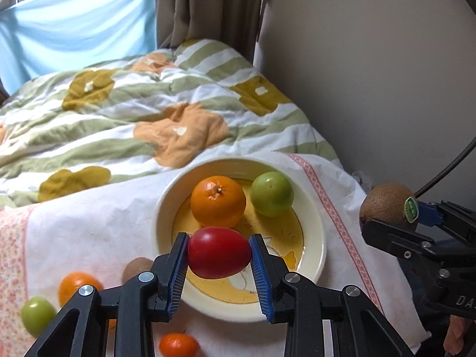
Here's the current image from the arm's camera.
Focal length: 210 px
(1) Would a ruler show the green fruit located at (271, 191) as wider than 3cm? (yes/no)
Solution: yes
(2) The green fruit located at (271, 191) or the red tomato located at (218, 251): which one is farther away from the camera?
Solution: The green fruit is the more distant one.
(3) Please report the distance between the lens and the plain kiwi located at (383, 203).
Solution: Approximately 10.6cm.
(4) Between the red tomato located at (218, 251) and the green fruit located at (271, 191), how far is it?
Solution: Straight line: 13.8cm.
